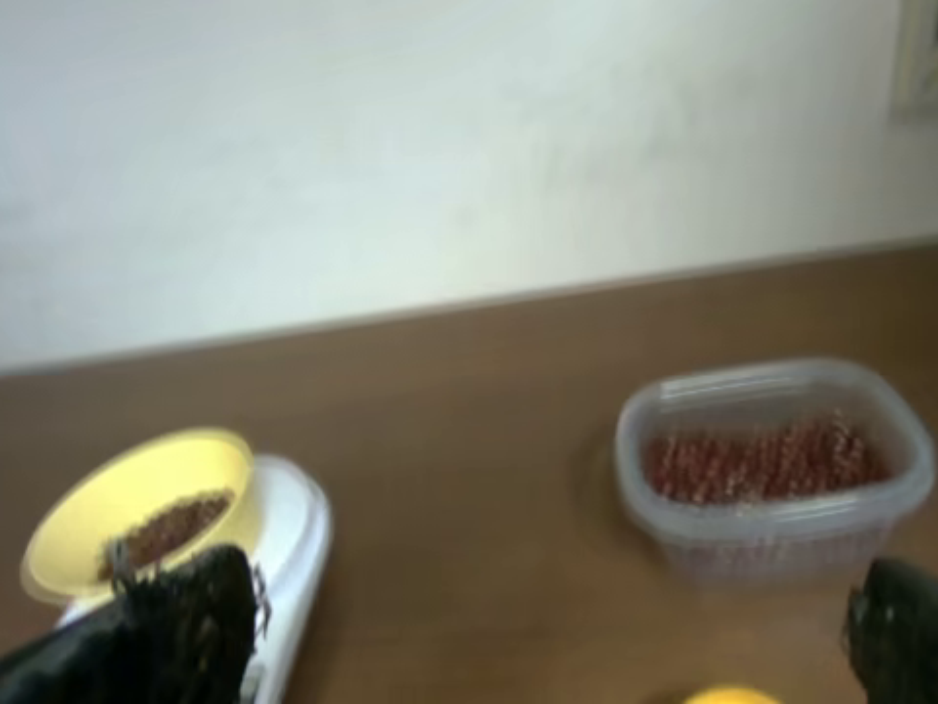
Would you say the white scale seen at (296, 538) is less than 9 inches from the gripper's fingertips?
Options: No | Yes
Answer:
No
Work out how far the gripper fingertips are from the pale yellow bowl seen at (190, 462).
Options: 15.8 inches | 9.8 inches
Answer:
15.8 inches
